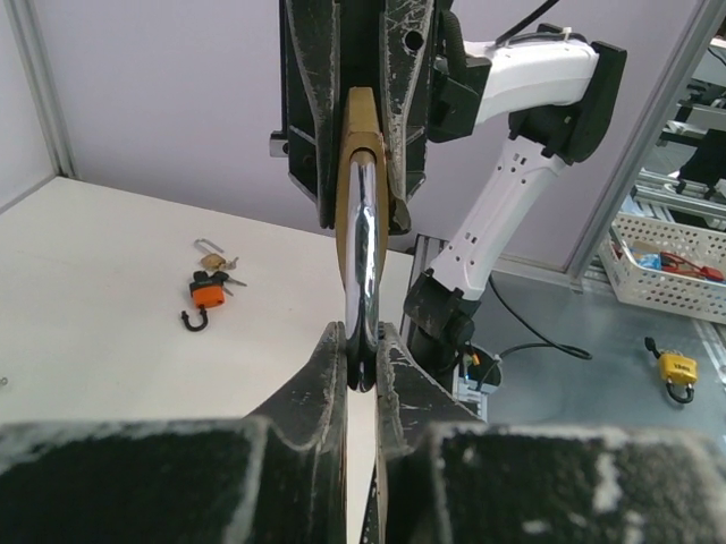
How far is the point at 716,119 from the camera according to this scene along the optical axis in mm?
791

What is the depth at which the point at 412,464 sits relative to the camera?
0.037 meters

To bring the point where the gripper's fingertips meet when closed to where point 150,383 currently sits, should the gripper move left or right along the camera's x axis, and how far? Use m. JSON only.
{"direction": "left", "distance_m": 0.267}

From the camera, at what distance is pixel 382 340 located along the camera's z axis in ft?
0.408

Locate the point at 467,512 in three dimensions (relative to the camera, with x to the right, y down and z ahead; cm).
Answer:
(0.7, 1.5, 3.1)

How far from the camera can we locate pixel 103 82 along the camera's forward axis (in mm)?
869

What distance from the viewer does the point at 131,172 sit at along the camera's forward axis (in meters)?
0.975

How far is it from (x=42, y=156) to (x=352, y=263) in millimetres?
1041

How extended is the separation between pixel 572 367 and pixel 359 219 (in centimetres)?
69.5

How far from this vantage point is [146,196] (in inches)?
39.40

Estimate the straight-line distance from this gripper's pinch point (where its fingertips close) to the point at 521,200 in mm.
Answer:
439

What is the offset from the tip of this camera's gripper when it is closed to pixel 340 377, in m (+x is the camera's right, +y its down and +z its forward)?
(-0.005, 0.003, -0.049)

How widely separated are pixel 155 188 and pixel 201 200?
3.76 inches

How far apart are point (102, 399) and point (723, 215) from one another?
4.421ft

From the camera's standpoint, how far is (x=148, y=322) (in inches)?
27.18

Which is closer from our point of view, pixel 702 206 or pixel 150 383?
pixel 150 383

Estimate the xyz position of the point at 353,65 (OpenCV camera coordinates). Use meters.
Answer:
(-0.004, -0.090, 0.213)

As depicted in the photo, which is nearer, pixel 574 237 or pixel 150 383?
pixel 150 383

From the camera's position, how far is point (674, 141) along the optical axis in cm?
130.7

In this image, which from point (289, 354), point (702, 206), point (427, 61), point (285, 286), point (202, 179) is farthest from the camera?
point (702, 206)

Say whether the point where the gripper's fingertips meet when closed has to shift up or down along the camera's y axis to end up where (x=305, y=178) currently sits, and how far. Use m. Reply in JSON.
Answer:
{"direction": "up", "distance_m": 0.061}

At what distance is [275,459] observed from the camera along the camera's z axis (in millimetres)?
33

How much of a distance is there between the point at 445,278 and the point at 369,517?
0.542m

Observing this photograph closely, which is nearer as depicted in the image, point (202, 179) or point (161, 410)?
point (161, 410)

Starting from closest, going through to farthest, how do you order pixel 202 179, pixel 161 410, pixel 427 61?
1. pixel 427 61
2. pixel 161 410
3. pixel 202 179

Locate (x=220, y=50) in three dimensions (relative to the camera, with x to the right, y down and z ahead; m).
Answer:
(-0.233, -0.364, 0.800)

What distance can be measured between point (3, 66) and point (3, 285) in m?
0.380
